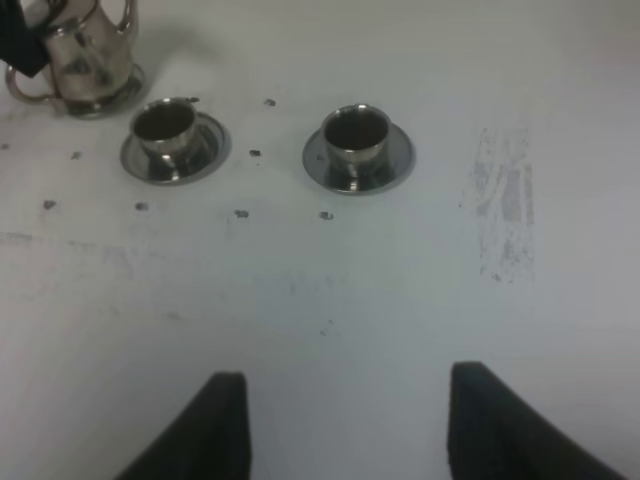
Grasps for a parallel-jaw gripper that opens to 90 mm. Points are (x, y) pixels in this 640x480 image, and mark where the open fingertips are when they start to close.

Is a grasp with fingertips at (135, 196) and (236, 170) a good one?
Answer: No

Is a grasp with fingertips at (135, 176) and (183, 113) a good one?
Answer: Yes

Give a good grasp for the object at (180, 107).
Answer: [[126, 164], [220, 135]]

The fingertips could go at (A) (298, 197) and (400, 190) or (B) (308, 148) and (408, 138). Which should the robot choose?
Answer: B

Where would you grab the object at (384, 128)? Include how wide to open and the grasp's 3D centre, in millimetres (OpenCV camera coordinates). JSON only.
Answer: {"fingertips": [[310, 166], [408, 160]], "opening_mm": 82, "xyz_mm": [35, -68, 511]}

